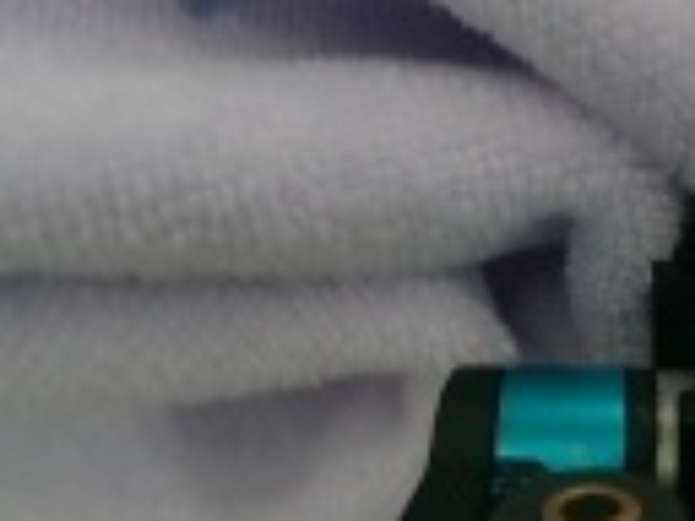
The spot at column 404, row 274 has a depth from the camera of 9.8 centimetres.
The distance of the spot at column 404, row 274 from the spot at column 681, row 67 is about 2.8 centimetres.
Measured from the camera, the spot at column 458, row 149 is 9.1 centimetres away.
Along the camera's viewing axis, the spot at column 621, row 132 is 9.1 centimetres out.
